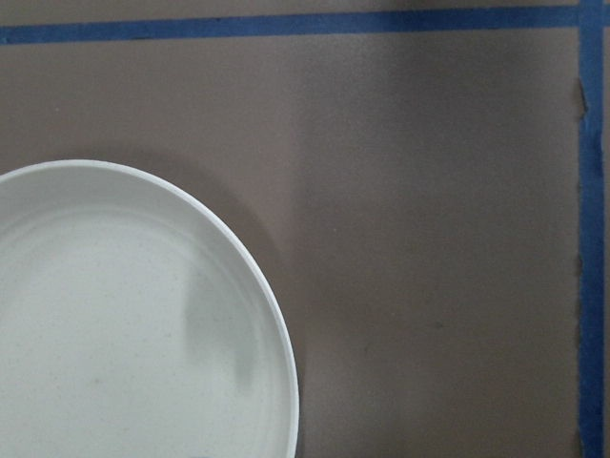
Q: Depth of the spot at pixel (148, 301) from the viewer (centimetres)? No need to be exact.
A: 21 centimetres
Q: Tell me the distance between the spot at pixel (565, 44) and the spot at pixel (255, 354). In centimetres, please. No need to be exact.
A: 19 centimetres
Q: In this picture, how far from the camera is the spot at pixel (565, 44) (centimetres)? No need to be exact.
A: 19 centimetres
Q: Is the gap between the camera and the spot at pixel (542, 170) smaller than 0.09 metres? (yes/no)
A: No
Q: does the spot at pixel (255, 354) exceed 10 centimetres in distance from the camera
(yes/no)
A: Yes
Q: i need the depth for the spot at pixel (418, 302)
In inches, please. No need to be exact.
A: 8 inches
